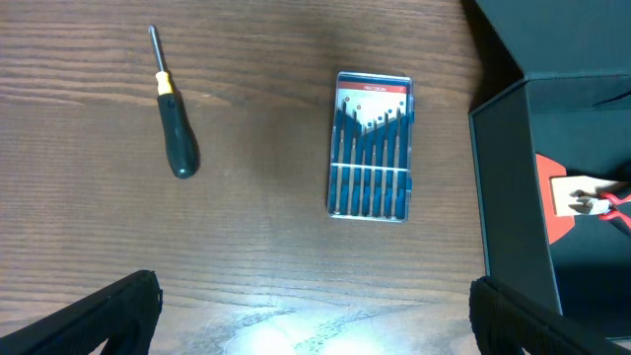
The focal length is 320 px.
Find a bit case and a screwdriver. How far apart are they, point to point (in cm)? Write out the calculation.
Bit case: at (373, 121), depth ≈ 29.4 cm
Screwdriver: at (182, 157), depth ≈ 27.1 cm
Gap in the image plane ≈ 16.9 cm
Depth gap = 29.4 − 27.1 = 2.3 cm
Total distance = √(gap in the image plane² + depth gap²) = √(16.9² + 2.3²) = 17.1 cm
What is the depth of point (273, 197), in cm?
28.8
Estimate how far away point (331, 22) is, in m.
0.31
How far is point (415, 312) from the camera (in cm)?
28.1
